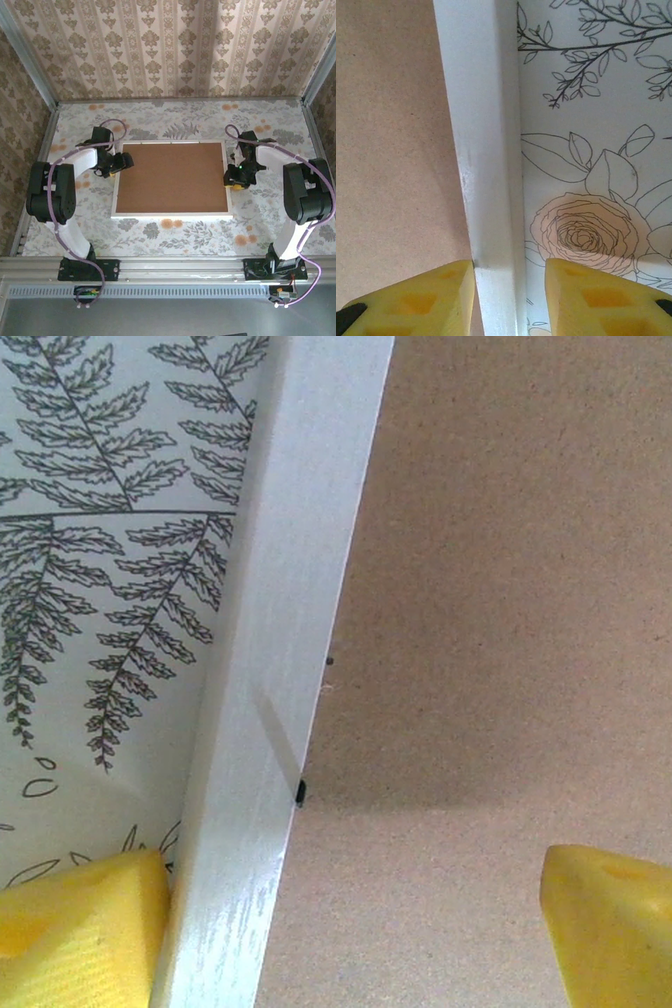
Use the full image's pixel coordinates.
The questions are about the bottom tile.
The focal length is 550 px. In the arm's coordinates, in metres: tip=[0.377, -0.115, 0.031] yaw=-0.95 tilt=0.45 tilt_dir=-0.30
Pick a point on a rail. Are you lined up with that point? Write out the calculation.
Rail: pixel (275, 686)
Going straight down, the gripper lands at: (329, 833)
Gap right in the image ~ -0.010 m
Gap up in the image ~ 0.032 m
Image right, in the arm's axes = (cos(yaw), sin(yaw)) = (cos(-0.95), sin(-0.95)) = (0.582, -0.813)
Image up, in the arm's axes = (-sin(yaw), cos(yaw)) = (0.813, 0.582)
Move = gap right * image right + gap up * image up = -0.010 * (0.582, -0.813) + 0.032 * (0.813, 0.582) = (0.020, 0.027) m
Goal = tip + move = (0.377, -0.115) + (0.020, 0.027) = (0.397, -0.088) m
Distance to move = sqrt(0.020**2 + 0.027**2) = 0.034 m
Lined up (within 0.02 m)? 0.034 >= 0.02, so no
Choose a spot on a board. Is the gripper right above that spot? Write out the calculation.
Board: pixel (567, 616)
Going straight down, the gripper lands at: (329, 833)
Gap right in the image ~ 0.053 m
Gap up in the image ~ 0.041 m
Image right, in the arm's axes = (cos(yaw), sin(yaw)) = (cos(-0.95), sin(-0.95)) = (0.582, -0.813)
Image up, in the arm's axes = (-sin(yaw), cos(yaw)) = (0.813, 0.582)
Move = gap right * image right + gap up * image up = 0.053 * (0.582, -0.813) + 0.041 * (0.813, 0.582) = (0.064, -0.019) m
Goal = tip + move = (0.377, -0.115) + (0.064, -0.019) = (0.441, -0.134) m
Distance to move = sqrt(0.064**2 + (-0.019)**2) = 0.067 m
Lined up (within 0.02 m)? 0.067 >= 0.02, so no
